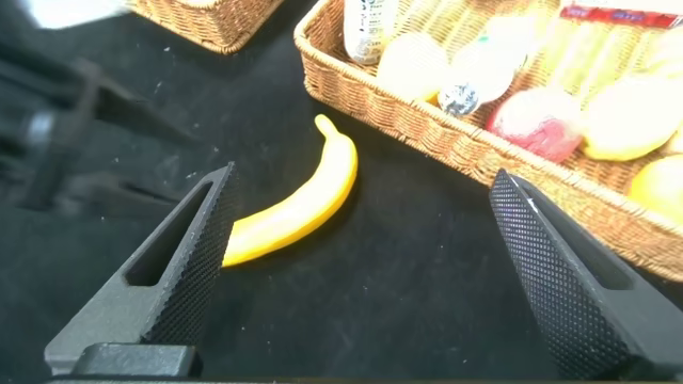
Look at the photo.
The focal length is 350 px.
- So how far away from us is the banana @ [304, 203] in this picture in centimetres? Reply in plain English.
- Close to 29.5 centimetres.
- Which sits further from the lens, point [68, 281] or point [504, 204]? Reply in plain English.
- Point [68, 281], I'd say.
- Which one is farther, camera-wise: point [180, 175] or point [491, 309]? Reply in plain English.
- Point [180, 175].
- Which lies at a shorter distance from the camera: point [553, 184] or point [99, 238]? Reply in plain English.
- Looks like point [553, 184].
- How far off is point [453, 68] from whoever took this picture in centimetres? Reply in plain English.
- It's 27.5 centimetres away.
